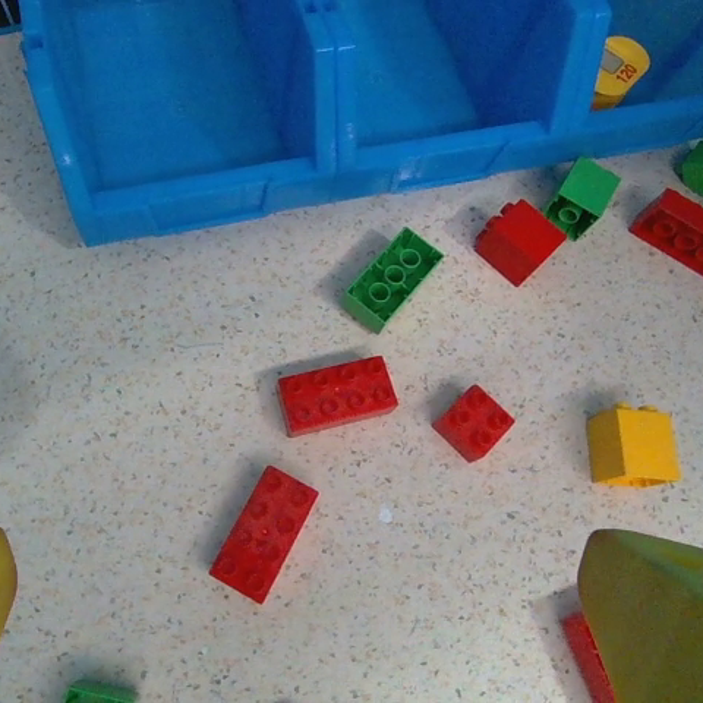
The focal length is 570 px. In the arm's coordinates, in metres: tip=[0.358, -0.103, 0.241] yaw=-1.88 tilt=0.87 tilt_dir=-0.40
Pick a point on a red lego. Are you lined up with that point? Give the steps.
Red lego: pixel (251, 557)
Spot straight below the gripper: (252, 577)
Offset right in the image ≈ -0.001 m
Offset up in the image ≈ 0.010 m
Image right, in the arm's axes = (cos(yaw), sin(yaw)) = (cos(-1.88), sin(-1.88)) = (-0.304, -0.953)
Image up, in the arm's axes = (-sin(yaw), cos(yaw)) = (0.953, -0.304)
Move = offset right × image right + offset up × image up = -0.001 × (-0.304, -0.953) + 0.010 × (0.953, -0.304) = (0.010, -0.002) m
Goal = tip + move = (0.358, -0.103) + (0.010, -0.002) = (0.368, -0.105) m
Distance to move = √(0.010² + (-0.002)²) = 0.010 m
Lined up (within 0.02 m)? 0.010 < 0.02, so yes
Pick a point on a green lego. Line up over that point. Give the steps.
Green lego: pixel (391, 279)
Spot straight below the gripper: (252, 577)
Offset right in the image ≈ 0.082 m
Offset up in the image ≈ 0.176 m
Image right, in the arm's axes = (cos(yaw), sin(yaw)) = (cos(-1.88), sin(-1.88)) = (-0.304, -0.953)
Image up, in the arm's axes = (-sin(yaw), cos(yaw)) = (0.953, -0.304)
Move = offset right × image right + offset up × image up = 0.082 × (-0.304, -0.953) + 0.176 × (0.953, -0.304) = (0.143, -0.132) m
Goal = tip + move = (0.358, -0.103) + (0.143, -0.132) = (0.501, -0.235) m
Distance to move = √(0.143² + (-0.132)²) = 0.195 m
Lined up to begin with (within 0.02 m)? 0.195 ≥ 0.02, so no
